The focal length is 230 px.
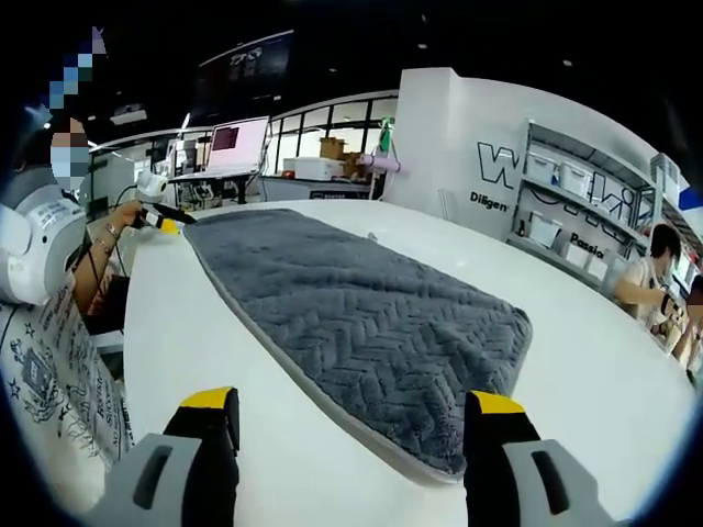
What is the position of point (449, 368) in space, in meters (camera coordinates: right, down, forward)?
(0.089, 0.079, 0.188)

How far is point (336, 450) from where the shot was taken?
4.75 inches

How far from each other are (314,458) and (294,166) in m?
2.745

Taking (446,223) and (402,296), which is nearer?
(402,296)

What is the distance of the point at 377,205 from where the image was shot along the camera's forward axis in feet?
3.546

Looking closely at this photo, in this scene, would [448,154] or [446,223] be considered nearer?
[446,223]

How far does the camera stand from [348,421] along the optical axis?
0.140m

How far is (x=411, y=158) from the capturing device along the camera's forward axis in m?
2.533

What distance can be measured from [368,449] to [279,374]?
0.091 m

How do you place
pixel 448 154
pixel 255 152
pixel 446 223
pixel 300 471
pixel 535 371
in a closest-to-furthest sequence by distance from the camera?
pixel 300 471, pixel 535 371, pixel 255 152, pixel 446 223, pixel 448 154

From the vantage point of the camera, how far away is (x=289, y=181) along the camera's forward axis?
91.92 inches

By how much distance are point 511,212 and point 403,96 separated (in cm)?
198.3

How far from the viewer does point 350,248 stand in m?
0.432

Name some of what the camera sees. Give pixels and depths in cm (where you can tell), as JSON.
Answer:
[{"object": "monitor", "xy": [242, 143], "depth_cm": 79.5}, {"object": "person", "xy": [92, 277]}]

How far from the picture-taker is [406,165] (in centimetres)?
258.8

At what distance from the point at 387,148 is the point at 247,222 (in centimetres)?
235.8

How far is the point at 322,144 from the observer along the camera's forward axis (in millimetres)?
2704

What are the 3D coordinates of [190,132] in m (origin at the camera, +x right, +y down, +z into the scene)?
(-4.565, -4.224, 4.330)
